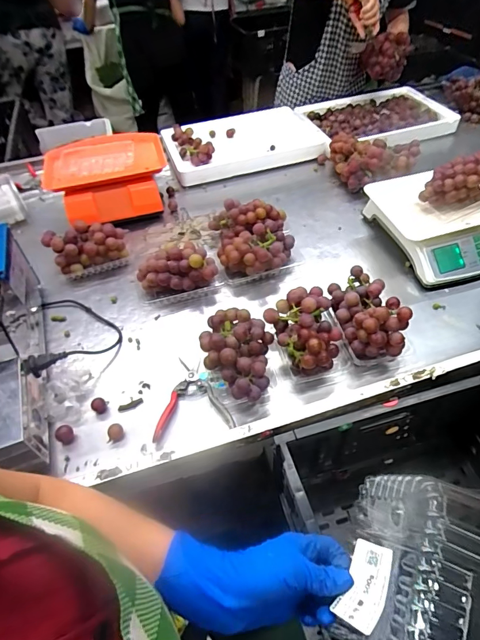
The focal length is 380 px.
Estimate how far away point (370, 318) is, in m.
0.649
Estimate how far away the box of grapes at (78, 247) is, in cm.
86.1
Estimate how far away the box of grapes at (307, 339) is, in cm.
67.9
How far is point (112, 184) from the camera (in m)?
0.931
